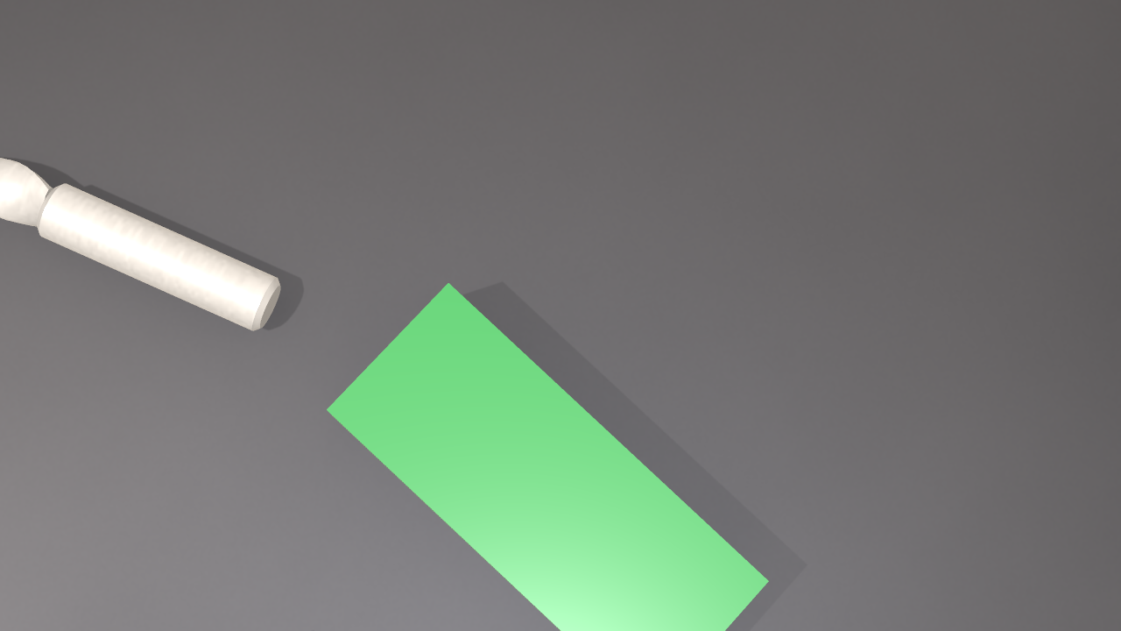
Compute the depth of the block near (x=539, y=482) in camera coordinates.
[A] 13.4 centimeters
[B] 7.7 centimeters
[C] 4.4 centimeters
[D] 23.3 centimeters
[D]

distance from camera to the surface at (x=693, y=446)?
[A] 12.0 centimeters
[B] 109.6 centimeters
[C] 52.4 centimeters
[D] 25.1 centimeters
[D]

Camera-to-surface at (x=331, y=272) range?
[A] 25.1 centimeters
[B] 12.2 centimeters
[C] 51.9 centimeters
[A]

Now find how far the surface at (x=693, y=446) is from the block near (x=539, y=482).
[A] 3.1 centimeters
[B] 2.0 centimeters
[A]

